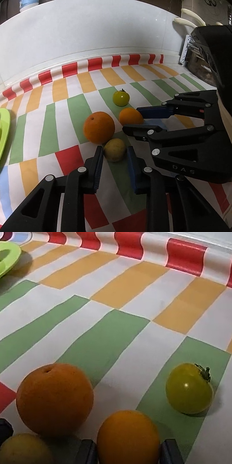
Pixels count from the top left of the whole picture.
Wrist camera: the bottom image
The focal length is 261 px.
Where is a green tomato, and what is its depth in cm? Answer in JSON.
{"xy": [189, 388], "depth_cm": 13.9}
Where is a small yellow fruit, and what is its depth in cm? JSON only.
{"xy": [25, 458], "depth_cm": 10.8}
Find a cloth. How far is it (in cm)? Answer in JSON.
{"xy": [209, 306], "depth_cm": 23.3}
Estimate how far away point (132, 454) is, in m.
0.108
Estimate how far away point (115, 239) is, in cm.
29.6
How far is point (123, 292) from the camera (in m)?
0.246
